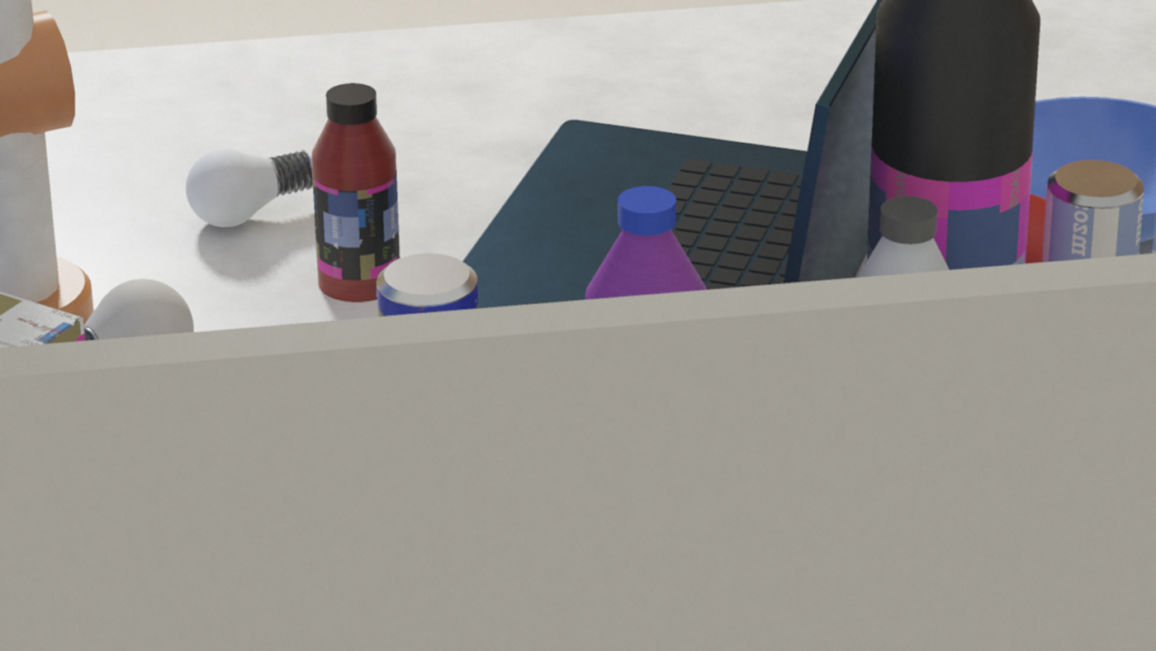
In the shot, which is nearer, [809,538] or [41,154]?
[809,538]

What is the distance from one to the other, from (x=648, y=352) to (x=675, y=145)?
3.354ft

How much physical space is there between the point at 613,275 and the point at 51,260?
385 mm

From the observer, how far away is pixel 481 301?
2.033 meters

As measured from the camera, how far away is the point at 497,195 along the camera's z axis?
85.72 inches

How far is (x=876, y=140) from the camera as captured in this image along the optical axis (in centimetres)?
187.7

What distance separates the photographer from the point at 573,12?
13.219 ft

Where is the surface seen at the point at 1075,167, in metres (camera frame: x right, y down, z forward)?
(0.276, -0.088, 1.912)

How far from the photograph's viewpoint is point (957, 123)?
6.021 feet

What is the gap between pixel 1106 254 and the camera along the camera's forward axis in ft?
6.215

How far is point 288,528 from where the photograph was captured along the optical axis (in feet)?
3.960

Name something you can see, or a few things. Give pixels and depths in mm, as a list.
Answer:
- bulb (243,183): 2116 mm

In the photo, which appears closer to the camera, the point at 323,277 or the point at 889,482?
the point at 889,482

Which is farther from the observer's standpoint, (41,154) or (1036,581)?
(41,154)

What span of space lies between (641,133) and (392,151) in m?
0.245

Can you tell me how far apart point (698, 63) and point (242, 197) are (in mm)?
380

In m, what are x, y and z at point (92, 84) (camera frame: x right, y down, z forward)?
(-0.327, -0.162, 2.321)

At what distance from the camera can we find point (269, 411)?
3.879 feet
